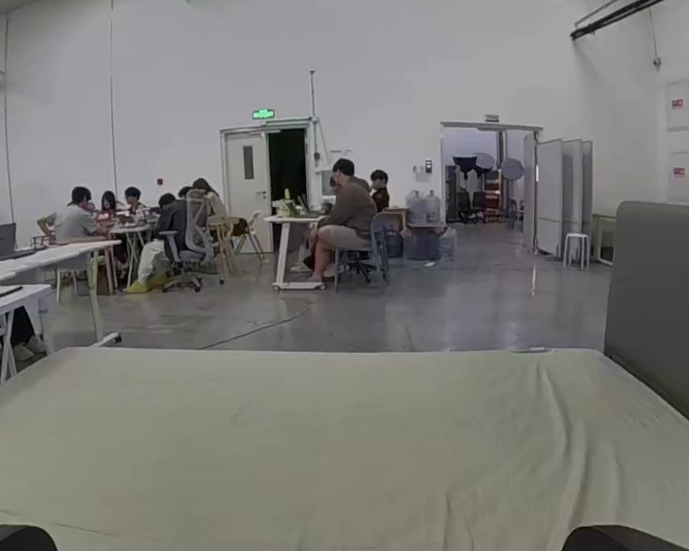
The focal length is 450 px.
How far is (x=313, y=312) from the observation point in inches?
151.51

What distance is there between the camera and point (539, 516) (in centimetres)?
64.6

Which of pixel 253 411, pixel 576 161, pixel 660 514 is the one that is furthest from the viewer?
pixel 576 161

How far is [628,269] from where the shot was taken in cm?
119.9

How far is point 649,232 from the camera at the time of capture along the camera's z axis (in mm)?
1083

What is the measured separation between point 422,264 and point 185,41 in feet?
17.36

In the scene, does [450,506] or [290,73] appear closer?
[450,506]

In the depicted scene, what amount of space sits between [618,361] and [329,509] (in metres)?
1.04

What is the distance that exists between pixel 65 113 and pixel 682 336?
8.88 metres

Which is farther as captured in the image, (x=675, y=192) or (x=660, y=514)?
(x=675, y=192)

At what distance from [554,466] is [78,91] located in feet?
28.62

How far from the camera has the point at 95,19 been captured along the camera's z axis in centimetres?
652.6

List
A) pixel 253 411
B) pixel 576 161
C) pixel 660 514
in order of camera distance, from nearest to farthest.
pixel 660 514 < pixel 253 411 < pixel 576 161

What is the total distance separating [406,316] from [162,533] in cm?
320.8

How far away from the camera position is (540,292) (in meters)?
4.54

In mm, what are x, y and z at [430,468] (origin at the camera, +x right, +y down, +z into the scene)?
(170, 369, 810)

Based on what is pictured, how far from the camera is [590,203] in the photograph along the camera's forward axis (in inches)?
233.40

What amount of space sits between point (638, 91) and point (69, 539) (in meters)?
8.86

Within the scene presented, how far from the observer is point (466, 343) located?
307.5 centimetres

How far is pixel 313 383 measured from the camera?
1215mm

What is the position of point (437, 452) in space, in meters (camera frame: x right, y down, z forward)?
(0.197, 0.359, 0.870)

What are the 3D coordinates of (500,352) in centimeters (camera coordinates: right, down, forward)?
(50.9, 24.4, 140.7)

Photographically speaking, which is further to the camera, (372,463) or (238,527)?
(372,463)
